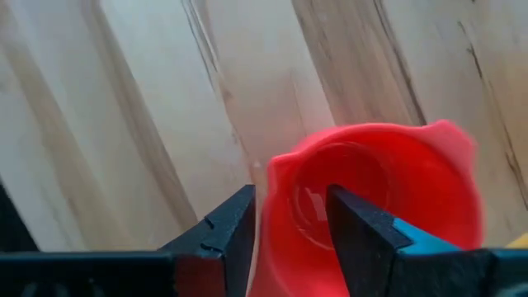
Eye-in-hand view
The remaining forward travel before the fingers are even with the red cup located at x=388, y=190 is 2.4 cm.
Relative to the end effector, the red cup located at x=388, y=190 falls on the right.
